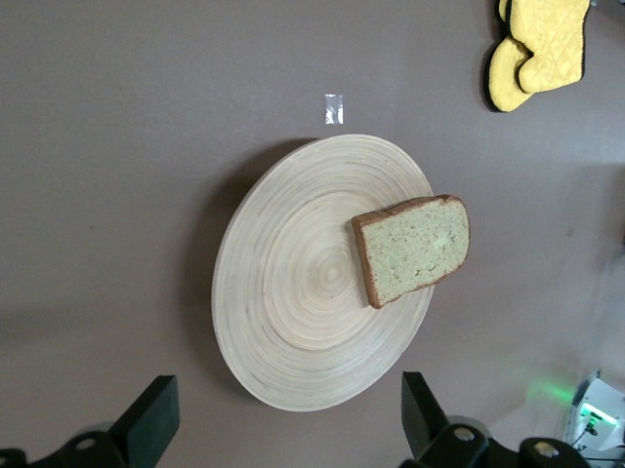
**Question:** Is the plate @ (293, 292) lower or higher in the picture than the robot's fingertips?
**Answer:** The plate @ (293, 292) is higher in the picture.

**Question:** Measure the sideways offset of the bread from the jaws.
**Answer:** Something like 12.4 centimeters to the right.

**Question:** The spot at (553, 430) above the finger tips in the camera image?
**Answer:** No.

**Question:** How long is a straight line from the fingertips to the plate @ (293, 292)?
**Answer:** 23.8 centimeters away.

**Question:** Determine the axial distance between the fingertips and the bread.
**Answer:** Something like 28.4 centimeters.

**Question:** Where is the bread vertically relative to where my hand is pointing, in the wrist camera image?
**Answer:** Should be 2.5 centimeters up.

